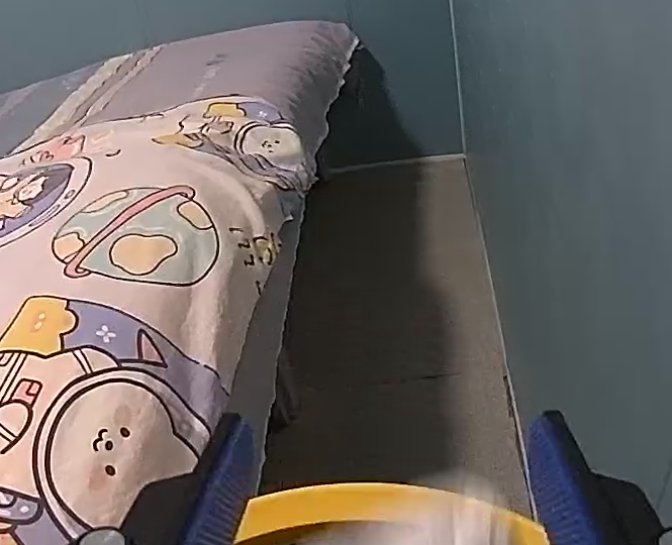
Which one is closer up, the surface at 363,495 or the surface at 506,47? Use a full sentence. Of the surface at 363,495 and the surface at 506,47, the camera is closer to the surface at 363,495.
Is it the surface at 110,36 or the surface at 133,83 that's farther from the camera? Use a full sentence. Of the surface at 110,36 and the surface at 133,83, the one sitting further away is the surface at 110,36.
How far back from the lens is the surface at 337,206? Tell me briefly. The depth of the surface at 337,206 is 166.1 centimeters.
Give the 3D distance separating the surface at 337,206 and the surface at 133,83. Use a full sentence. The surface at 337,206 and the surface at 133,83 sit about 63.3 centimeters from each other.
what depth is the surface at 520,284 at
Use a full sentence. From the look of it, the surface at 520,284 is 84.9 centimeters from the camera.
Please determine how far apart the surface at 371,472 and the surface at 506,47 are. Use a full sentence. The distance of the surface at 371,472 from the surface at 506,47 is about 65.3 centimeters.
